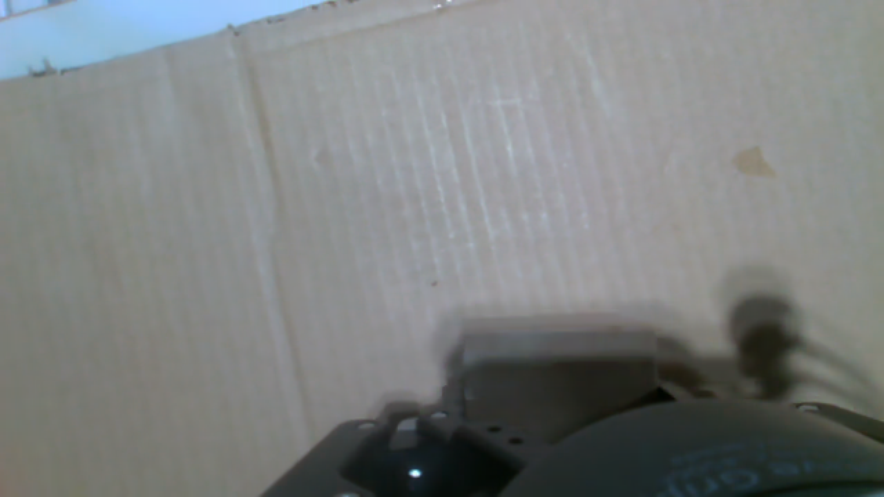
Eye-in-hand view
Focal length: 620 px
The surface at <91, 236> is 0.0 inches above the tabletop.
